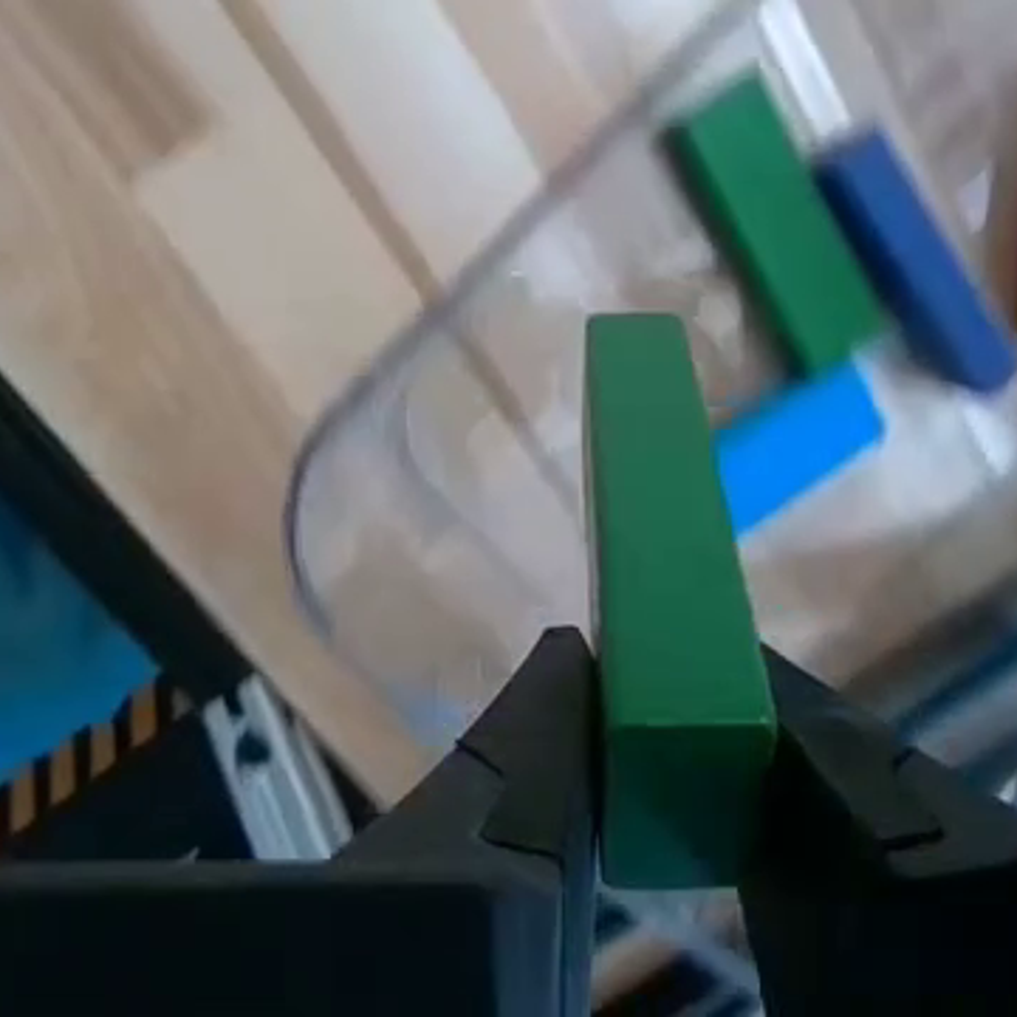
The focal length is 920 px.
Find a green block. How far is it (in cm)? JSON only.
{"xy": [685, 687], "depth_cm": 7.9}
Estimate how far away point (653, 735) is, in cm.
7.6
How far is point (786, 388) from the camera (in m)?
0.247
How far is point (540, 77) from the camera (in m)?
0.224
